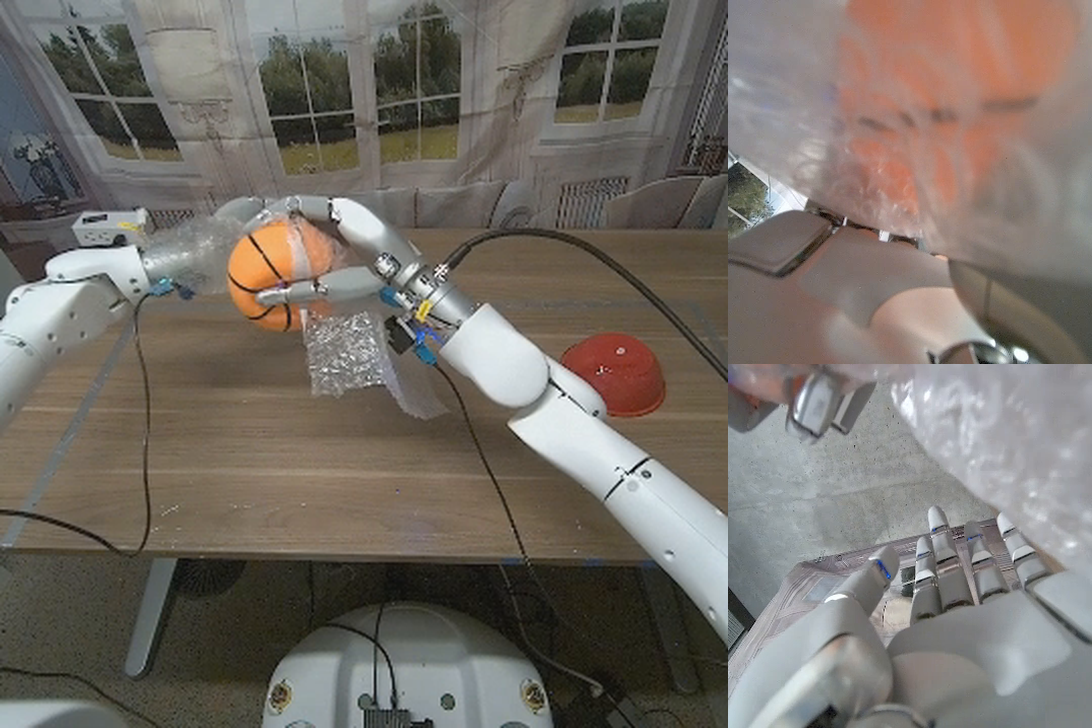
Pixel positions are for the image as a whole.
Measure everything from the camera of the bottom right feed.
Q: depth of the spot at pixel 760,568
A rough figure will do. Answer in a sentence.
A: Relative to the camera, the spot at pixel 760,568 sits at a depth of 53 inches.
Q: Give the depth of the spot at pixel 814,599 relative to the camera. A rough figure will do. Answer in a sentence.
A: Measured from the camera, the spot at pixel 814,599 is 29 inches away.
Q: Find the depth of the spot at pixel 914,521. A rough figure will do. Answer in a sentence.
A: The scene depth at the spot at pixel 914,521 is 45 inches.
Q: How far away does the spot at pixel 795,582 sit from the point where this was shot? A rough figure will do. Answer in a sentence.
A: The distance from the camera to the spot at pixel 795,582 comes out to 34 inches.
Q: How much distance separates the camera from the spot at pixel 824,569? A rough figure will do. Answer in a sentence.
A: The spot at pixel 824,569 has a depth from the camera of 39 inches.
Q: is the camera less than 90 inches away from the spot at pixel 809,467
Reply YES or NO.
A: YES.
